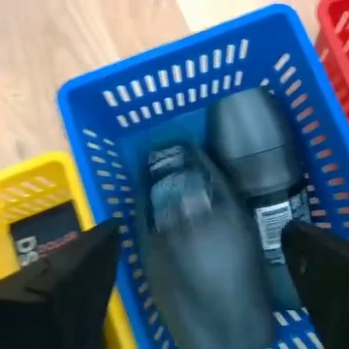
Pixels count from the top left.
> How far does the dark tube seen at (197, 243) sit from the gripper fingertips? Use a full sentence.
Right now, the dark tube seen at (197, 243) is 3.3 cm from the gripper tips.
